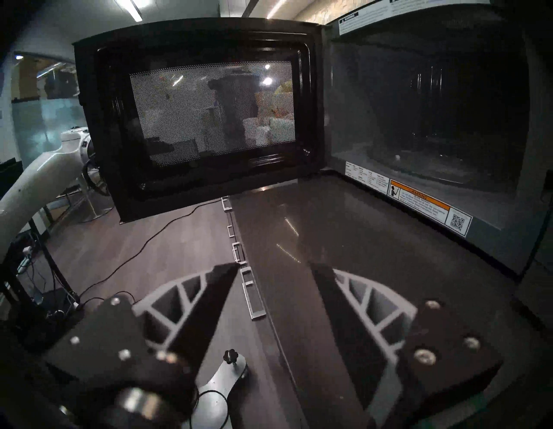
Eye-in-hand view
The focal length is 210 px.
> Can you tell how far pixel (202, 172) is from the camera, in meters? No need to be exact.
Around 0.37 meters
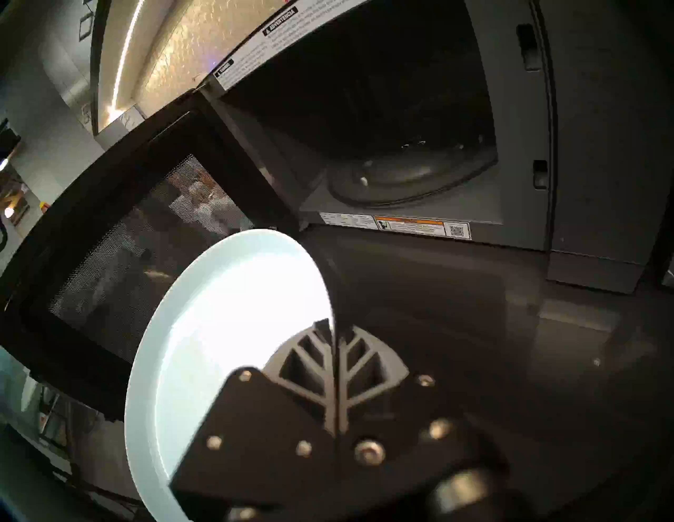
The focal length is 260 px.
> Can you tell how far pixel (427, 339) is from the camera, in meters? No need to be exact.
Around 0.26 meters
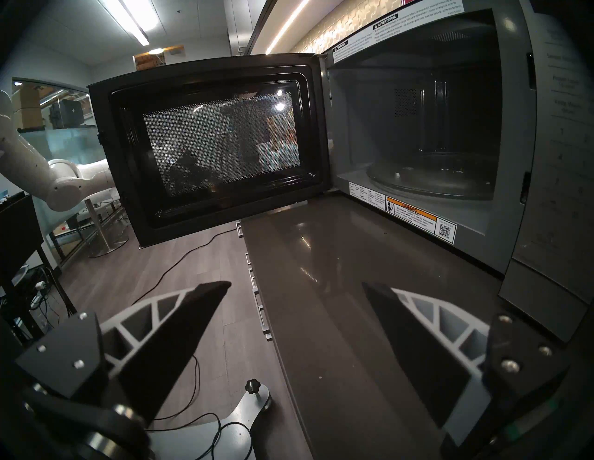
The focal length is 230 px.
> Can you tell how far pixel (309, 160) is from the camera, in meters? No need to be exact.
Around 0.50 meters
